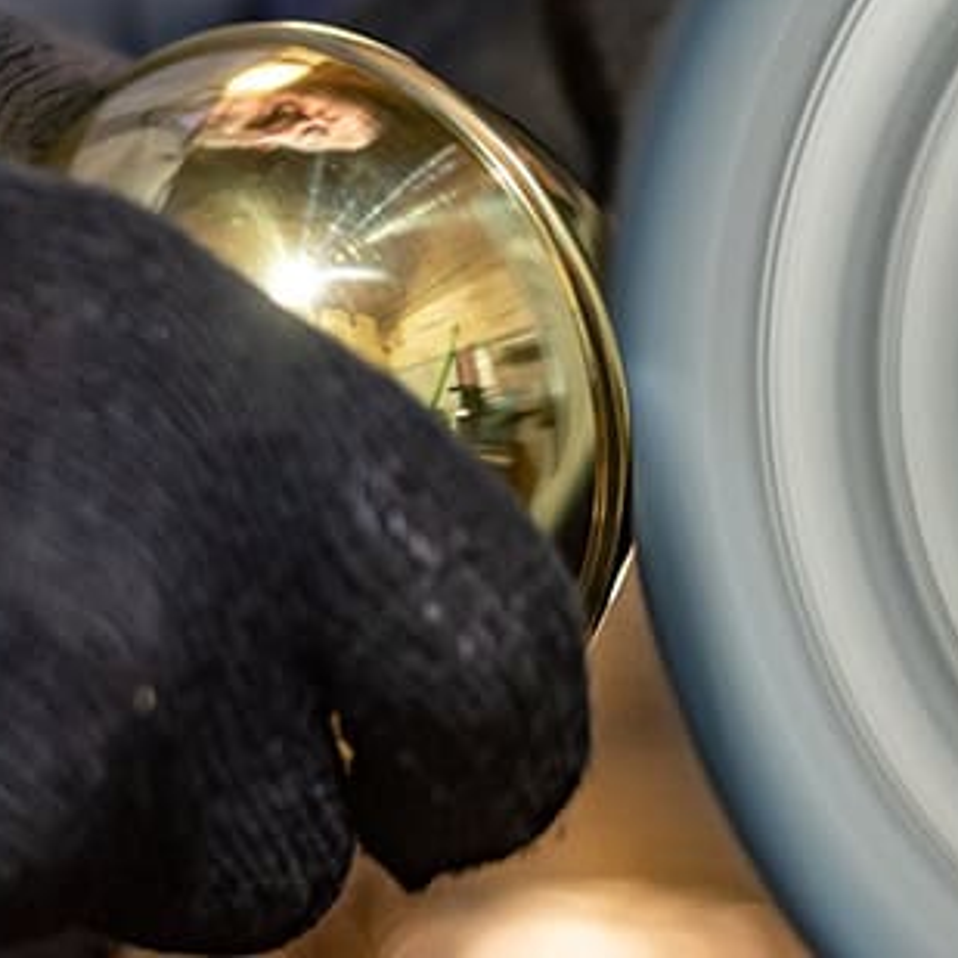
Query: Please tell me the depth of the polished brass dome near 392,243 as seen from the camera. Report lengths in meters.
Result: 0.323 m
